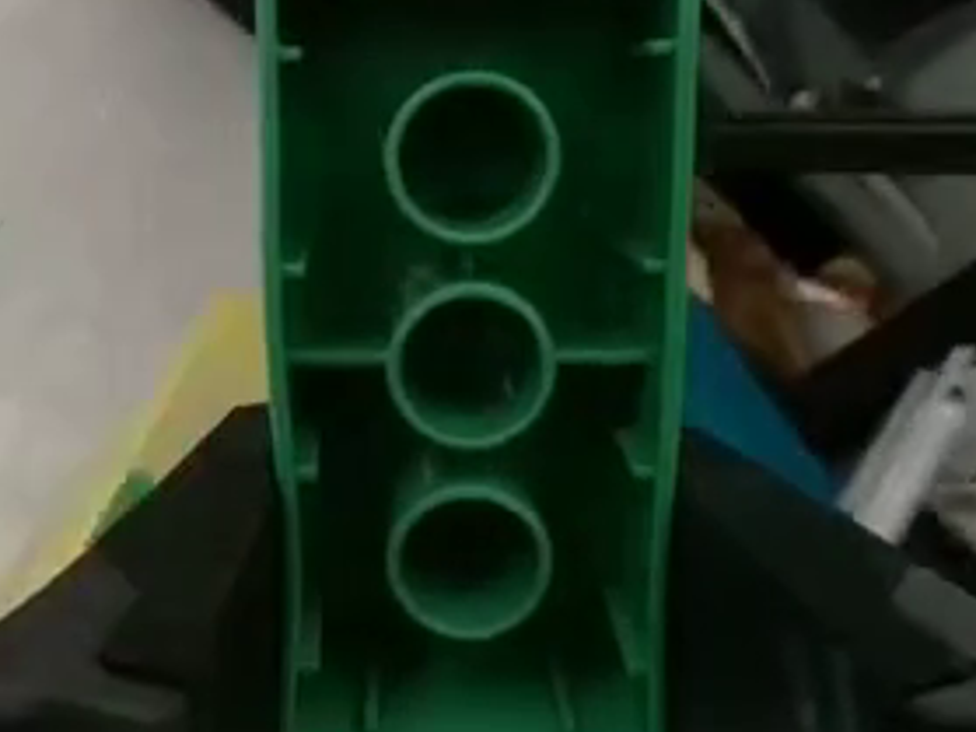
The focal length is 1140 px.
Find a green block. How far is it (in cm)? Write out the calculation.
Location: (449, 453)
Edge pixels: (271, 346), (683, 346)
Span in pixels = 683 - 271 = 412 px
True span ≈ 3.2 cm
Depth = focal length · true span / span in pixels = 1140 · 3.2 / 412 = 8.9 cm
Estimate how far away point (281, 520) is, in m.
0.083
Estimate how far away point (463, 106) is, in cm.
9.2
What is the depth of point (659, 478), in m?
0.087
